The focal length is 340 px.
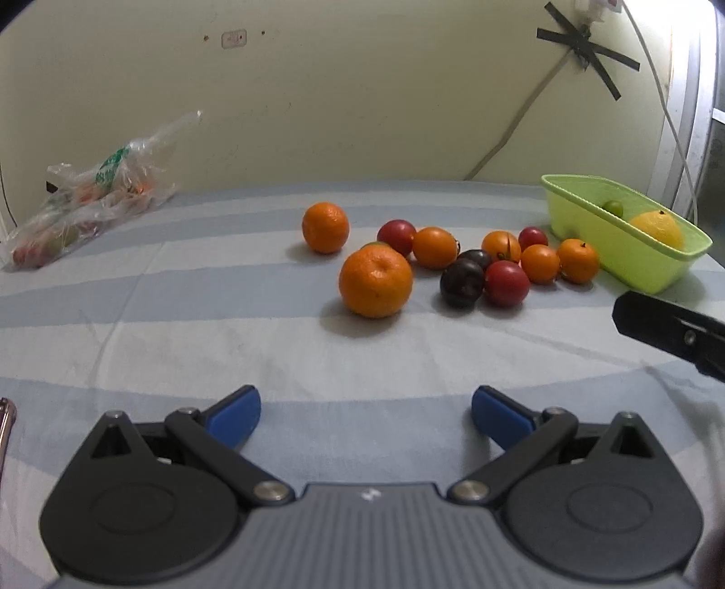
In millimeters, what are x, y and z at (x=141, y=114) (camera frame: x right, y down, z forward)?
(-315, -267, 324)

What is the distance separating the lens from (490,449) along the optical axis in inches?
5.04

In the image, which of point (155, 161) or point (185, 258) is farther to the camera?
point (155, 161)

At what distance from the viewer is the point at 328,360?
16.7cm

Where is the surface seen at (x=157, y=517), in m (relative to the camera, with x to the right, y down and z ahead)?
(-0.040, 0.039, 0.044)

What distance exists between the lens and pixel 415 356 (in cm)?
17.0

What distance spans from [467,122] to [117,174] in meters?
0.479

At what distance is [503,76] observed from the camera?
1.176ft

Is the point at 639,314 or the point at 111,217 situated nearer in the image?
the point at 639,314

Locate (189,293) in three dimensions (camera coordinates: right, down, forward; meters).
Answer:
(-0.127, -0.011, 0.211)

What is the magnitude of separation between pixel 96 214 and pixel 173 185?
127mm

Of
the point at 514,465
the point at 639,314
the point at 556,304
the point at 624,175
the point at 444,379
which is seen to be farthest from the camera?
the point at 624,175

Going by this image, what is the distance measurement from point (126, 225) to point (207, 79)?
0.699 feet

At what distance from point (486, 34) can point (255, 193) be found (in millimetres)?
379

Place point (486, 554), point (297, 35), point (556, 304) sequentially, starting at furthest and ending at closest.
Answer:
point (297, 35) → point (556, 304) → point (486, 554)

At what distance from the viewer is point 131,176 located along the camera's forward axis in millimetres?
338

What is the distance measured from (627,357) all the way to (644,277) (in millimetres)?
88

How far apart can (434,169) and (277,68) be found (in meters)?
0.257

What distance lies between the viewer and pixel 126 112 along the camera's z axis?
12.41 inches

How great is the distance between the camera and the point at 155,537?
0.039 m

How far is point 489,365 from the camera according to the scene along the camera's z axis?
6.48 inches

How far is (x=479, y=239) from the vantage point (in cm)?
27.9
